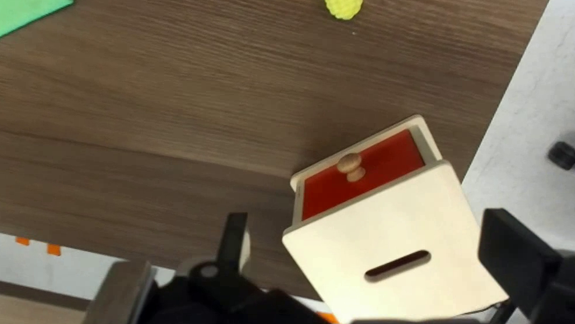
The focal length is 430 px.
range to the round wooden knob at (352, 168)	394 mm
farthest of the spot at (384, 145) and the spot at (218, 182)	The spot at (218, 182)
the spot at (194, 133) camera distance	461 mm
